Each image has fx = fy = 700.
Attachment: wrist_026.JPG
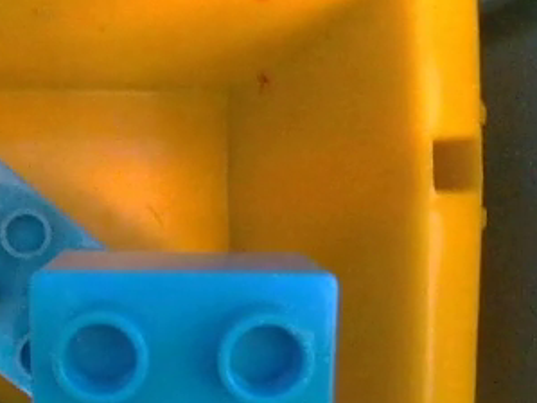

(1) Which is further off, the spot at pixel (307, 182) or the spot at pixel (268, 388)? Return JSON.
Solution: {"answer": "spot at pixel (307, 182)"}
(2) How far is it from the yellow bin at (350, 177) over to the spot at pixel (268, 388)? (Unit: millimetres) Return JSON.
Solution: {"answer_mm": 45}
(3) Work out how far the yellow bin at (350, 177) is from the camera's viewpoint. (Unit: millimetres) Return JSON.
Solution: {"answer_mm": 109}
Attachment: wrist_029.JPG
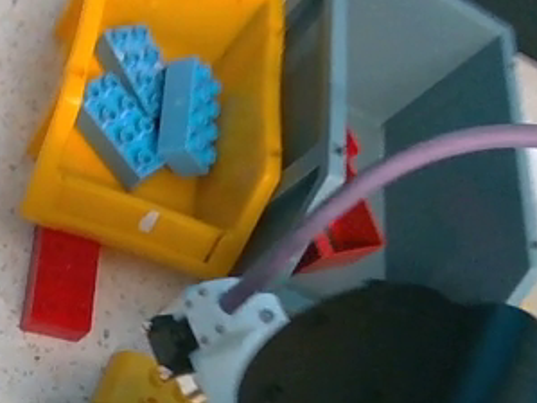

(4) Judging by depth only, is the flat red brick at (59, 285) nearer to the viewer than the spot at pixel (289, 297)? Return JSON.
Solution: {"answer": true}
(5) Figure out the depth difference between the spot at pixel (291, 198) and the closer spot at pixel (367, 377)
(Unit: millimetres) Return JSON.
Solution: {"answer_mm": 212}
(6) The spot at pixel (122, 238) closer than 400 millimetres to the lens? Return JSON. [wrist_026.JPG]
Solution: {"answer": true}
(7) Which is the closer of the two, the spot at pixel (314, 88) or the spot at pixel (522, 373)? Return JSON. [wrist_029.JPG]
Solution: {"answer": "spot at pixel (522, 373)"}
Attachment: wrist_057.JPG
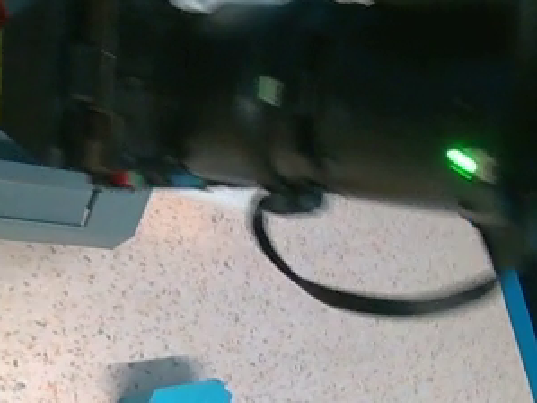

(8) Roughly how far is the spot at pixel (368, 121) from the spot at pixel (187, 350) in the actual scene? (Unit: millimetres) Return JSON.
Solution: {"answer_mm": 268}
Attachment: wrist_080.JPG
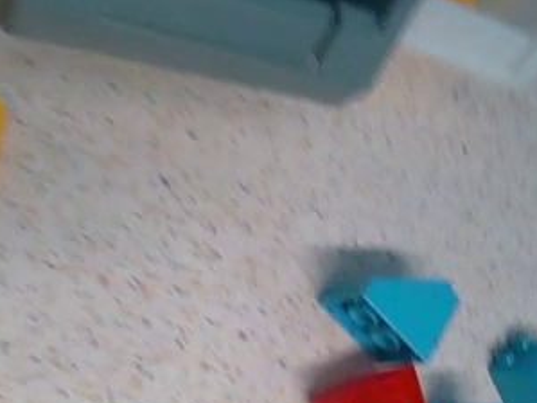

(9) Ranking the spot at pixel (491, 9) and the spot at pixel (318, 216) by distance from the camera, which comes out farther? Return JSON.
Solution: {"answer": "spot at pixel (491, 9)"}
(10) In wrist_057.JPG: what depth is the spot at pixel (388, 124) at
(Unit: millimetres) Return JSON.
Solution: {"answer_mm": 180}
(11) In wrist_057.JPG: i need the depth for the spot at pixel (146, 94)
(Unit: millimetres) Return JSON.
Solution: {"answer_mm": 217}
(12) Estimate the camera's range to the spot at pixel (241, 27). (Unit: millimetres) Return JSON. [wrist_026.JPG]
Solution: {"answer_mm": 112}
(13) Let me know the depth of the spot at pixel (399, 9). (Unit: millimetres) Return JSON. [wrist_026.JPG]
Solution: {"answer_mm": 95}
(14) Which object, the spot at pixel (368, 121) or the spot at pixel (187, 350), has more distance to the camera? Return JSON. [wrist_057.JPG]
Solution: {"answer": "spot at pixel (187, 350)"}
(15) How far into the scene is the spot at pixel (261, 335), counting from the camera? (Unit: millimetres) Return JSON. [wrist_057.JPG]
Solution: {"answer_mm": 467}
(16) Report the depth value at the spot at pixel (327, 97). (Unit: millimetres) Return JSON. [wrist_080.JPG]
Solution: {"answer_mm": 314}
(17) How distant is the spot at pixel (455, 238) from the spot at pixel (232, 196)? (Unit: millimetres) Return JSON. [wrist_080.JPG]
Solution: {"answer_mm": 140}
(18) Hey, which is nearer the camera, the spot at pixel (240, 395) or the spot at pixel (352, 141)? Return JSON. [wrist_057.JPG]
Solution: {"answer": "spot at pixel (352, 141)"}
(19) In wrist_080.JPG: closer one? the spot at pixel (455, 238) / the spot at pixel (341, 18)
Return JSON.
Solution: {"answer": "spot at pixel (341, 18)"}
